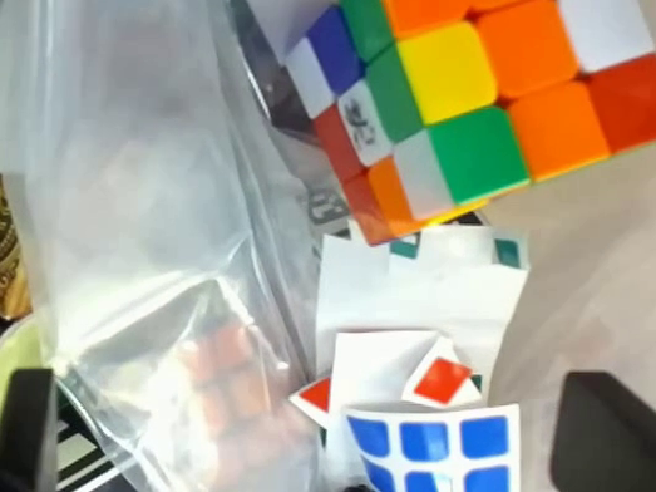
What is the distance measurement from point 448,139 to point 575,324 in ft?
0.43

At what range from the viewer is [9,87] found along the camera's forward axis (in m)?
0.21

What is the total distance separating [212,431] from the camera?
29.9cm

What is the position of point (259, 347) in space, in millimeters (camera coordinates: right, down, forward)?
(-24, 34, 314)

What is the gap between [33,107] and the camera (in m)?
0.21

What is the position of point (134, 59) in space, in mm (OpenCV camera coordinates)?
(-48, -47, 227)

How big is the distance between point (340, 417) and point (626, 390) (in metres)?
0.18

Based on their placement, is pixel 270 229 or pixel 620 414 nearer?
pixel 620 414

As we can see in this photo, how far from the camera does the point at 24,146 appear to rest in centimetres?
20.9

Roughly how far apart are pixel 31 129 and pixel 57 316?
0.215ft

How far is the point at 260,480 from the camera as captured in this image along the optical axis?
0.31 metres

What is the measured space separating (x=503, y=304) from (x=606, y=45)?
0.10 meters

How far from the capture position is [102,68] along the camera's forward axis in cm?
22.0

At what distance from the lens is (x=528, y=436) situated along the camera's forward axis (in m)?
0.33

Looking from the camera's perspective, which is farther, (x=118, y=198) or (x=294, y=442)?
(x=294, y=442)

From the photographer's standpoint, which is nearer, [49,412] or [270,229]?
[49,412]

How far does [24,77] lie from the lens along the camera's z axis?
20.8cm
